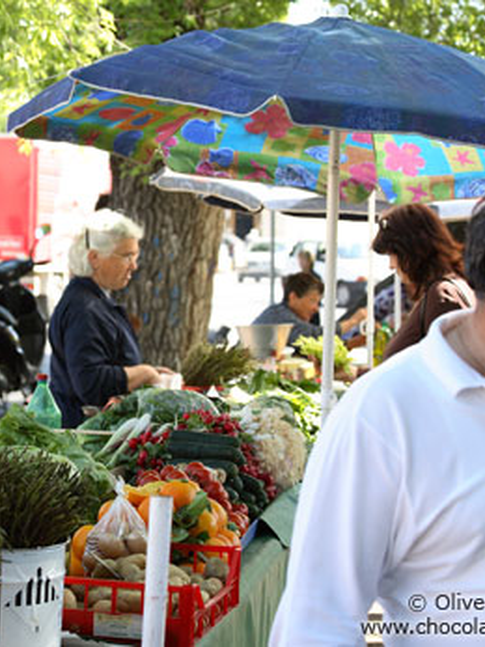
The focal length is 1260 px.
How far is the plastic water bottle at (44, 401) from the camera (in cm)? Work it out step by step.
Edges: (38, 373), (59, 429)
Actual size ≈ 24.9 cm
Size in the image = √((59 − 38)² + (429 − 373)²) = 60 px
Distance = focal length × actual size ÷ size in the image = 1260 × 24.9 ÷ 60 = 522.9 cm
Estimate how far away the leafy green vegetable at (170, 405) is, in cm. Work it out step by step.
Edges: (136, 406), (216, 407)
Actual size ≈ 34.1 cm
Size in the image = √((216 − 136)² + (407 − 406)²) = 80 px
Distance = focal length × actual size ÷ size in the image = 1260 × 34.1 ÷ 80 = 537.1 cm
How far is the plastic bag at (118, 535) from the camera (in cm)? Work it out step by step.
Edges: (120, 480), (108, 577)
Actual size ≈ 26.1 cm
Size in the image = √((120 − 108)² + (577 − 480)²) = 98 px
Distance = focal length × actual size ÷ size in the image = 1260 × 26.1 ÷ 98 = 335.6 cm
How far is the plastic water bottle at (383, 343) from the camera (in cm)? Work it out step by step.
Edges: (381, 323), (377, 364)
Actual size ≈ 32.2 cm
Size in the image = √((381 − 377)² + (364 − 323)²) = 41 px
Distance = focal length × actual size ÷ size in the image = 1260 × 32.2 ÷ 41 = 989.6 cm
